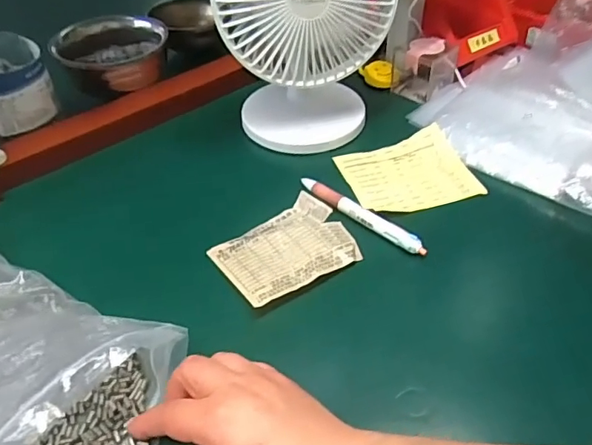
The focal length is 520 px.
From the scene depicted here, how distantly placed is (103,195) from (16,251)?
103mm

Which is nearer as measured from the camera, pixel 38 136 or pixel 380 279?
pixel 380 279

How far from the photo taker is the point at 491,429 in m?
0.497

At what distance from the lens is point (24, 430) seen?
263mm

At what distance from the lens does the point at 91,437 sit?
1.070 feet

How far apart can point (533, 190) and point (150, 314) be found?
0.451m

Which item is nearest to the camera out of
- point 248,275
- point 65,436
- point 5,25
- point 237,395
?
point 237,395

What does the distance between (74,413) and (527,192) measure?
1.384ft

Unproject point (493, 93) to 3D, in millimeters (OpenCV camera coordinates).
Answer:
(216, -140, 559)

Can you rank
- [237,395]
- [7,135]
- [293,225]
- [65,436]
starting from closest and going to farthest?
[237,395] → [65,436] → [293,225] → [7,135]

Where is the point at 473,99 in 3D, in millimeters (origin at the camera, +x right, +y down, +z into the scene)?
(194, -133, 560)

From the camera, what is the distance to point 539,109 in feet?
1.740

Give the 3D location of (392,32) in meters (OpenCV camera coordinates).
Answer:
(0.117, -0.228, 0.630)

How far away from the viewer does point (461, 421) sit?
0.505 m

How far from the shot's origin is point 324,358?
459mm

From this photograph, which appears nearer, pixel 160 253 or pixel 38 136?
pixel 38 136

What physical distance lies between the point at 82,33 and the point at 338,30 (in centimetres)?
30.3

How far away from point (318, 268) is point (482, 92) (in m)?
0.302

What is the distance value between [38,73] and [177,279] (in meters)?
0.262

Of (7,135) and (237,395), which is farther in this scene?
(7,135)

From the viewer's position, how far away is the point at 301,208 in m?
0.470

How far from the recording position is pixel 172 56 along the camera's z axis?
69.9 cm

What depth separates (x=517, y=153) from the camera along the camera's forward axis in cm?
49.8
